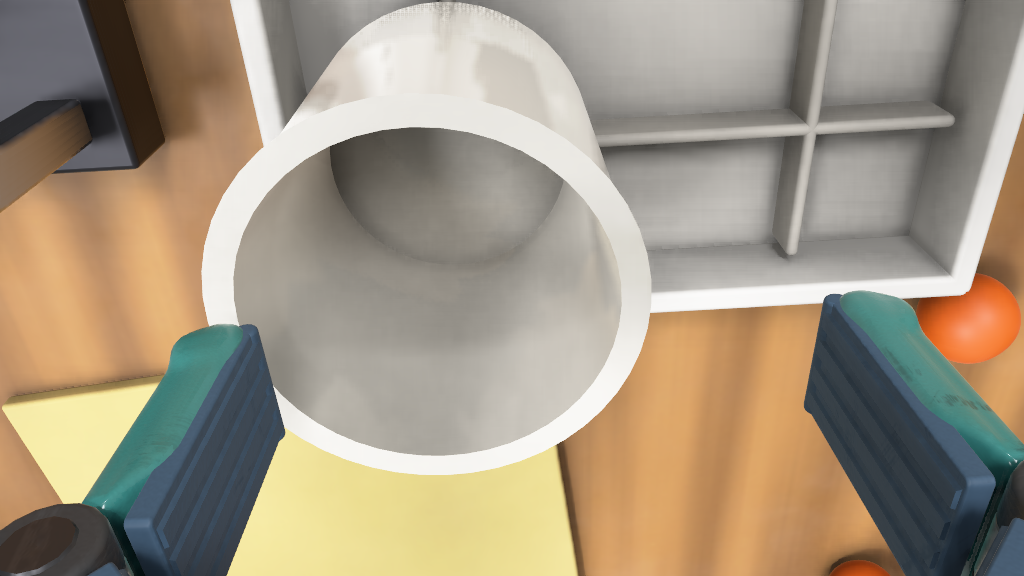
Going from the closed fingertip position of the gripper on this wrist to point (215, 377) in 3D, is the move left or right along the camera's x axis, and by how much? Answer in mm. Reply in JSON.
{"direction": "left", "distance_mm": 51}

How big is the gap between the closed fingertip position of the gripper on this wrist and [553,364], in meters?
0.048

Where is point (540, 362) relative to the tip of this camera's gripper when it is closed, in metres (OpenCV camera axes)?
(0.002, 0.005, 0.052)

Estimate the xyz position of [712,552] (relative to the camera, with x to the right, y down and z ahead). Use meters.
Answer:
(0.099, 0.130, 0.373)

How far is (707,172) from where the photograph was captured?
0.261 m

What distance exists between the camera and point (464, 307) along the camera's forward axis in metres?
0.222

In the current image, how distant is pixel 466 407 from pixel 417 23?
9.7 cm

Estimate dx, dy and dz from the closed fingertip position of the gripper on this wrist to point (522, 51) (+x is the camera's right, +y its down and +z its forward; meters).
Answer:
(-0.003, -0.072, 0.050)

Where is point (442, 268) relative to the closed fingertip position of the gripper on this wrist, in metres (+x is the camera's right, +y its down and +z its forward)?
(-0.027, -0.020, 0.105)

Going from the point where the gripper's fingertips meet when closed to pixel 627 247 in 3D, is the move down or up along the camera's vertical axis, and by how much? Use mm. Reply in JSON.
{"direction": "up", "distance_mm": 21}

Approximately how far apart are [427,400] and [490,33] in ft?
0.304

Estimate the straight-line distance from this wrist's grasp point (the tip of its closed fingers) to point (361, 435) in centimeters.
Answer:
5.8

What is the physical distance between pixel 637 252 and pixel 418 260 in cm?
10.8

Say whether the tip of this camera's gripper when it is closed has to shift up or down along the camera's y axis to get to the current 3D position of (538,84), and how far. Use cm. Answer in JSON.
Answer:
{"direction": "up", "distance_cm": 5.8}

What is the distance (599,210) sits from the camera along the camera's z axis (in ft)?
0.469

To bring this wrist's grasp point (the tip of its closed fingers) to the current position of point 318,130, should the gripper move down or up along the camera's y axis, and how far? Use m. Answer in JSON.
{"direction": "up", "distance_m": 0.041}

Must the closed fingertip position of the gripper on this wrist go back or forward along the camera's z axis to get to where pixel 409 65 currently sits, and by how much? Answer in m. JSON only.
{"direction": "forward", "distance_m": 0.019}

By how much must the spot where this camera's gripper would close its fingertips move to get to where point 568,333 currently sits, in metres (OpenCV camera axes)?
(0.009, -0.002, 0.050)

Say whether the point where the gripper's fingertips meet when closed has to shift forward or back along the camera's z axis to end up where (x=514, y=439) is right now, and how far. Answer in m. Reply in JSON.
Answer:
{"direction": "forward", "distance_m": 0.037}

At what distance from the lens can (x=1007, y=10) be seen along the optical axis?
0.214m
